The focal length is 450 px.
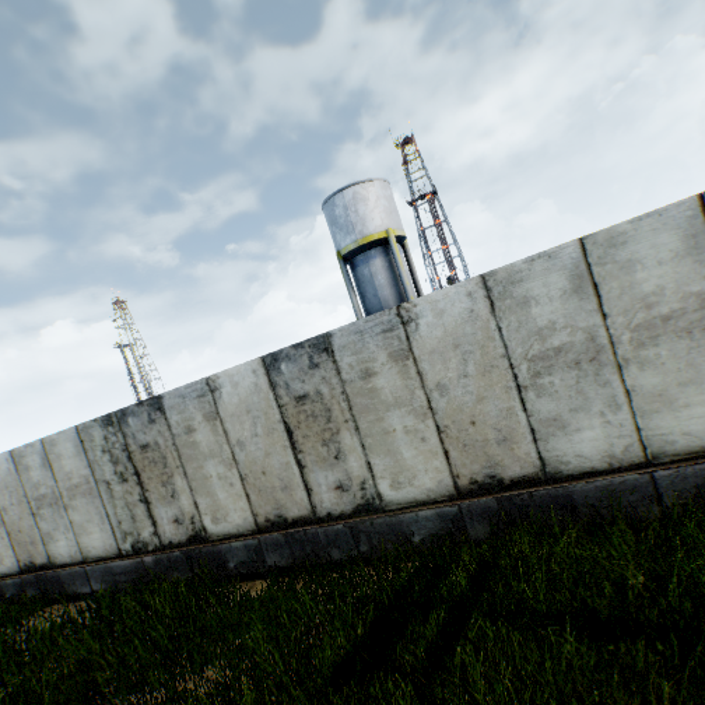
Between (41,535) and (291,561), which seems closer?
(291,561)

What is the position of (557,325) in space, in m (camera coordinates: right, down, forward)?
(2.60, -0.33, 5.75)

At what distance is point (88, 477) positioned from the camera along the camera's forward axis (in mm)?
9306

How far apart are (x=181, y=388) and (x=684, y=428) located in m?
7.65

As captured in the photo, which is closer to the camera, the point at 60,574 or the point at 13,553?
the point at 60,574

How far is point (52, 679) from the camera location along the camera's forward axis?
219 inches

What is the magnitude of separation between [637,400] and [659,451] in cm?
67

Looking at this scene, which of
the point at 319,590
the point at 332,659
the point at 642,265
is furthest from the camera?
the point at 319,590

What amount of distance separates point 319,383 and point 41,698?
5.31 m

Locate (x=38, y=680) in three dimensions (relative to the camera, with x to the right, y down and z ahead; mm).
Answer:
(-4437, 4633, 5958)

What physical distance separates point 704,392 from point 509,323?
7.61 ft

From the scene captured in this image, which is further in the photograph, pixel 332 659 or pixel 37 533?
pixel 37 533

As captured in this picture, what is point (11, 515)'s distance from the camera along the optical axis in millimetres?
10450

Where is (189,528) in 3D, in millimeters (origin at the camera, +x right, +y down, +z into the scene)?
(-3144, 3393, 8378)

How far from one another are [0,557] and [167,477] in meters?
6.35

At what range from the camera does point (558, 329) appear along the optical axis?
18.8ft

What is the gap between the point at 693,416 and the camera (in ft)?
17.3

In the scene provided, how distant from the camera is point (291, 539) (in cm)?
748

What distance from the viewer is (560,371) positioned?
5769mm

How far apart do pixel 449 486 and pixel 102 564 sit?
7.90 metres

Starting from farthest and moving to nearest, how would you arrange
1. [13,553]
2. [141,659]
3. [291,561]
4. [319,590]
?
[13,553] > [291,561] > [319,590] > [141,659]

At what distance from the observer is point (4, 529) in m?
10.6

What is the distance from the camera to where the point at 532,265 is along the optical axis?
5.81 meters
